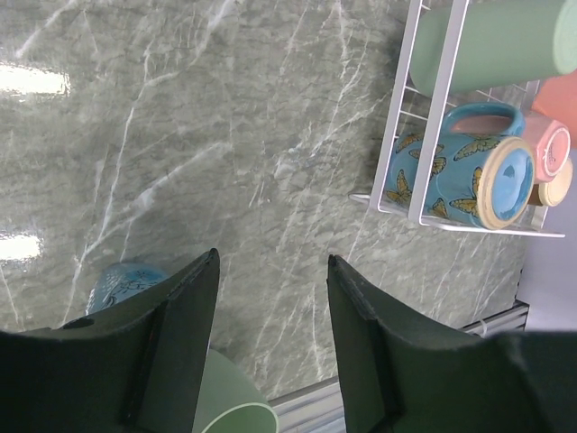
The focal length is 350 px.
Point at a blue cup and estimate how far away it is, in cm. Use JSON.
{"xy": [481, 178], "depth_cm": 28.9}
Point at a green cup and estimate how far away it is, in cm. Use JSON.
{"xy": [231, 406], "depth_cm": 27.8}
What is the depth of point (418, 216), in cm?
33.1
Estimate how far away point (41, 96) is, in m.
0.252
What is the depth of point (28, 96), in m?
0.248
